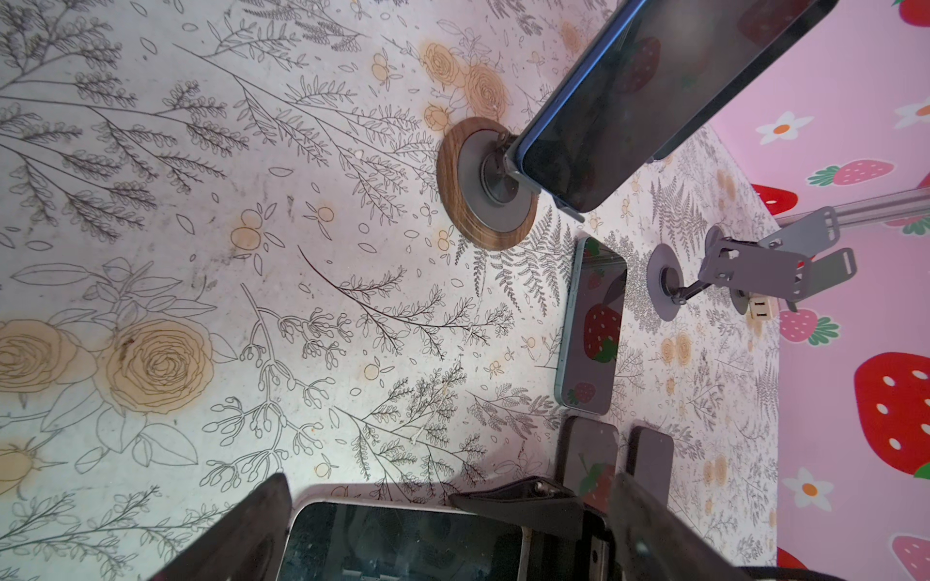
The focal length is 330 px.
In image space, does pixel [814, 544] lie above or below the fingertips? below
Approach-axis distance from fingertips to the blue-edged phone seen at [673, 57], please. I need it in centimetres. 12.0 centimetres
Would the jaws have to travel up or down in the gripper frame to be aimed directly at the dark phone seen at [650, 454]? down
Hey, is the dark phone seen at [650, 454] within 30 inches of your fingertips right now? yes
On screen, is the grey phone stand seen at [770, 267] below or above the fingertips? above
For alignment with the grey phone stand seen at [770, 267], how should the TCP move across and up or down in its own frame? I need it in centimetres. 31.4 centimetres to the right; 2.4 centimetres down
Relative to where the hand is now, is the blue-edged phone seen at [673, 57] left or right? right
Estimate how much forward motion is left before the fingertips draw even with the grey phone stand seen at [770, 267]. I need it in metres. 0.233 metres
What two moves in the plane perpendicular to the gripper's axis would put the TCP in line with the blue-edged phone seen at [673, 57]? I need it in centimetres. 10.5 centimetres to the right; 11.6 centimetres up
